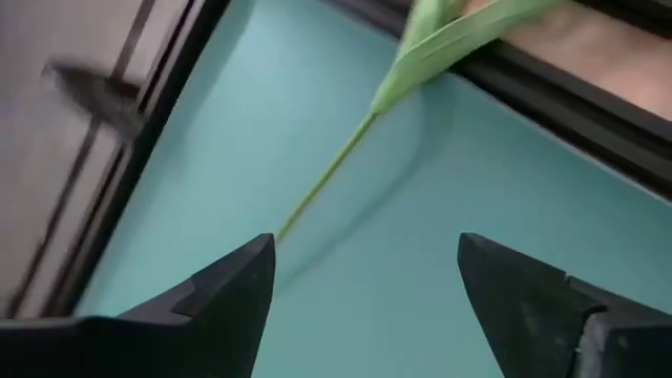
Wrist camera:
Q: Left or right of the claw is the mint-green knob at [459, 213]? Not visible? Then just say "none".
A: none
